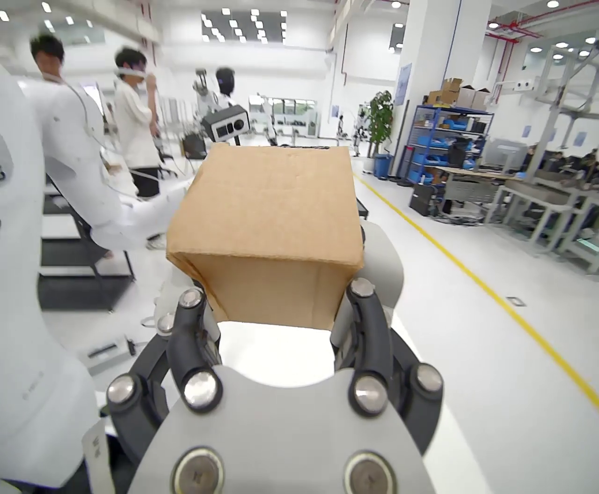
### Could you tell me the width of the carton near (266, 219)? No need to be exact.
Around 0.08 meters, I'd say.

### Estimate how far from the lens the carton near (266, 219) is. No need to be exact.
Somewhere near 0.09 meters.

